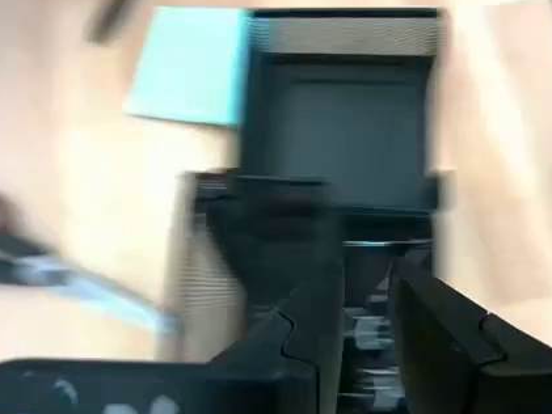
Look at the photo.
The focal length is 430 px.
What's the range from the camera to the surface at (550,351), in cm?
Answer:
Roughly 5.8 cm.
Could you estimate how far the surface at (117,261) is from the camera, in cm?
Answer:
26.0 cm, roughly.
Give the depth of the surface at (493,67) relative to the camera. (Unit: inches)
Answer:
Maybe 9.8 in.
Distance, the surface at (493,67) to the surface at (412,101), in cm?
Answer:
Just about 5.6 cm.
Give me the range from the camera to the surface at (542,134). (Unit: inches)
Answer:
It's 9.4 in away.
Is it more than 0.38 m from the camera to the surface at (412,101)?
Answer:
No.
